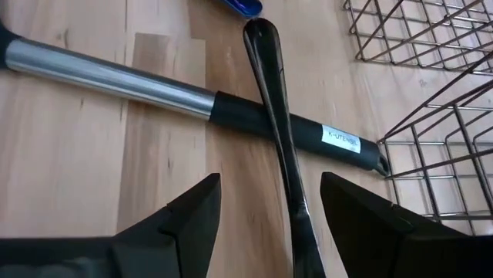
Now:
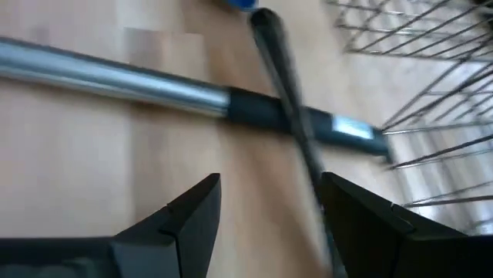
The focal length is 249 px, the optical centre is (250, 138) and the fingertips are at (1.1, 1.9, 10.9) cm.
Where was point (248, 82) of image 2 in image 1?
[242, 88]
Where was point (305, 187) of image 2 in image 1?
[284, 194]
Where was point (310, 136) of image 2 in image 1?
[292, 145]
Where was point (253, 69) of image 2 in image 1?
[249, 76]
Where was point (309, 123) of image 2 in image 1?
[290, 132]
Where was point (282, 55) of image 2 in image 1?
[274, 64]
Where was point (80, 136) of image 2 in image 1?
[82, 131]
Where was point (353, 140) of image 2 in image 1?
[340, 152]
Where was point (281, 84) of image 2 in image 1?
[267, 92]
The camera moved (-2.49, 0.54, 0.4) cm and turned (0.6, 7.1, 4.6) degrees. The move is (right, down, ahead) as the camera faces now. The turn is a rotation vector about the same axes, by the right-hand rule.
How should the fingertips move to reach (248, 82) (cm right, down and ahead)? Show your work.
Same point in image 1: (242, 88)
Lens distortion: small
Without the rotation = (242, 88) rotated by (-0.6, -7.1, -4.6) degrees = (207, 92)
Disparity in x = 207 - 248 = -41 px
Pixels from centre = 207 - 250 = -43 px
Depth = (focal length * move right - pixels from centre * move ahead) / disparity = (249 * (-2.49) - (-43) * 0.4) / (-41) = (-620.01 - (-17.2)) / (-41) = -602.81 / (-41) = 14.7 cm
Right of the camera = (x - centre x) * depth / focal length = (248 - 250) * 14.7 / 249 = -0.1 cm
Down from the camera = (y - centre y) * depth / focal length = (82 - 138) * 14.7 / 249 = -3.3 cm
From the fingertips = (right, down, depth) - fingertips = (-0.1, -3.3, 14.7) - (1.1, 1.9, 10.9) = (-1.2, -5.2, 3.8) cm
Would the fingertips close on that exact spot? no
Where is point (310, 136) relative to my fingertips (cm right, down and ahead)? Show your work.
Same point in image 1: (292, 145)
Lens distortion: small
Without the rotation = (292, 145) rotated by (-0.6, -7.1, -4.6) degrees = (261, 145)
Disparity in x = 261 - 310 = -49 px
Pixels from centre = 261 - 250 = 11 px
Depth = (focal length * move right - pixels from centre * move ahead) / disparity = (249 * (-2.49) - 11 * 0.4) / (-49) = (-620.01 - 4.4) / (-49) = -624.41 / (-49) = 12.7 cm
Right of the camera = (x - centre x) * depth / focal length = (310 - 250) * 12.7 / 249 = 3.1 cm
Down from the camera = (y - centre y) * depth / focal length = (136 - 138) * 12.7 / 249 = -0.1 cm
From the fingertips = (right, down, depth) - fingertips = (3.1, -0.1, 12.7) - (1.1, 1.9, 10.9) = (2.0, -2.0, 1.8) cm
Would the fingertips close on that exact spot? no
